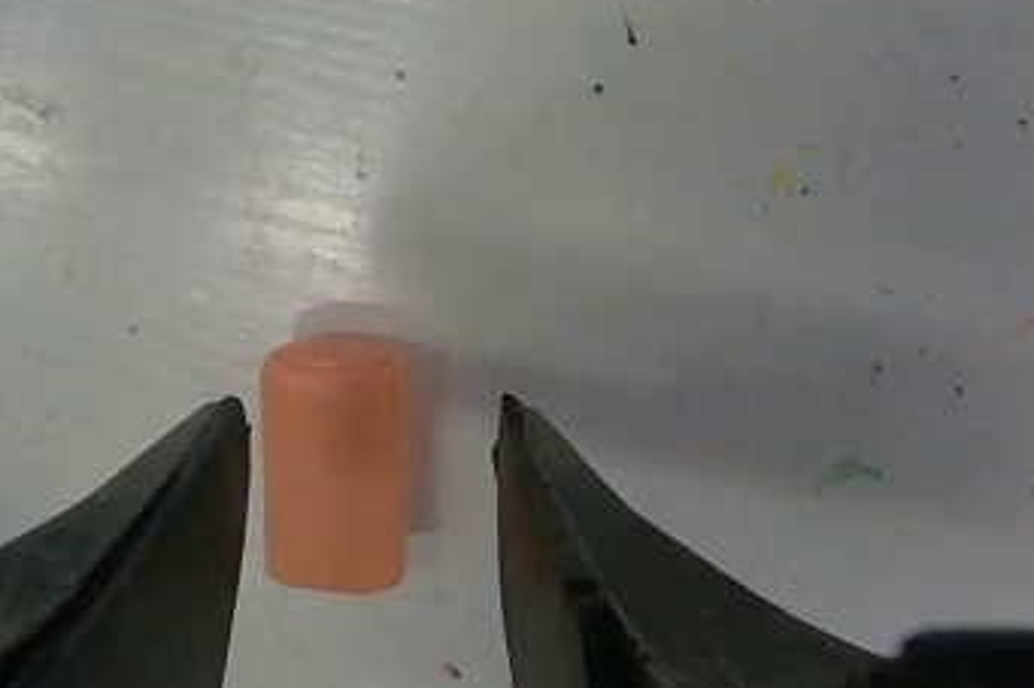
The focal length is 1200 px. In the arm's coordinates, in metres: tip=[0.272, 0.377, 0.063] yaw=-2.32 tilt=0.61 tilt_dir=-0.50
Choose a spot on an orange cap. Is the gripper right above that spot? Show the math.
Orange cap: at (335, 386)
Spot straight below the gripper: (432, 316)
Offset right in the picture ≈ -0.012 m
Offset up in the picture ≈ -0.007 m
Picture right, in the arm's axes = (cos(yaw), sin(yaw)) = (cos(-2.32), sin(-2.32)) = (-0.681, -0.732)
Picture up, in the arm's axes = (-sin(yaw), cos(yaw)) = (0.732, -0.681)
Move = offset right × picture right + offset up × picture up = -0.012 × (-0.681, -0.732) + (-0.007) × (0.732, -0.681) = (0.003, 0.014) m
Goal = tip + move = (0.272, 0.377) + (0.003, 0.014) = (0.275, 0.391) m
Distance to move = √(0.003² + 0.014²) = 0.014 m
Lined up (within 0.02 m)? 0.014 < 0.02, so yes
